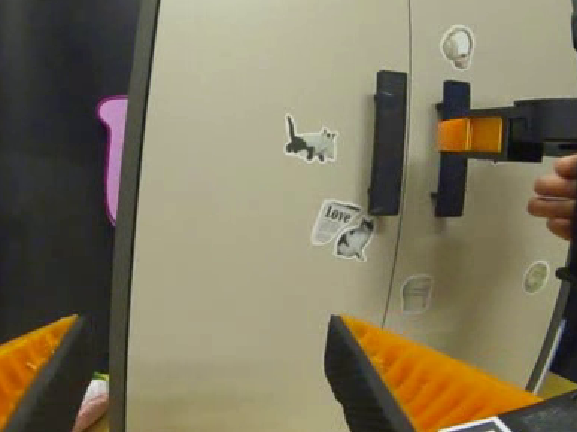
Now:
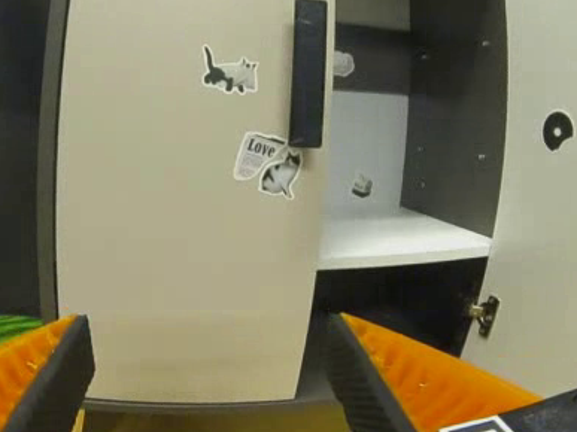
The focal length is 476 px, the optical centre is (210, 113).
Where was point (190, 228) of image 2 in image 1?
[263, 290]
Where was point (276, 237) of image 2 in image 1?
[347, 297]
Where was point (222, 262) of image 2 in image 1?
[291, 322]
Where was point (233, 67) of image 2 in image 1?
[314, 137]
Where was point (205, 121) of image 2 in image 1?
[285, 188]
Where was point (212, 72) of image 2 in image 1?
[294, 141]
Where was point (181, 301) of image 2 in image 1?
[247, 359]
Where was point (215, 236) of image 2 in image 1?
[287, 297]
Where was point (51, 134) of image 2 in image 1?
[130, 198]
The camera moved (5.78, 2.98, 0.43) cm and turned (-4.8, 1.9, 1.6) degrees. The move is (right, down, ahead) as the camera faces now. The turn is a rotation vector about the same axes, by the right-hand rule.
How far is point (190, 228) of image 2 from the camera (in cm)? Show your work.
In image 1: (263, 290)
Lens distortion: too large to triangulate
Depth ≈ 41.9 cm
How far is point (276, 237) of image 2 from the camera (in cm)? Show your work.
In image 1: (347, 297)
Lens distortion: too large to triangulate
Depth ≈ 43.1 cm
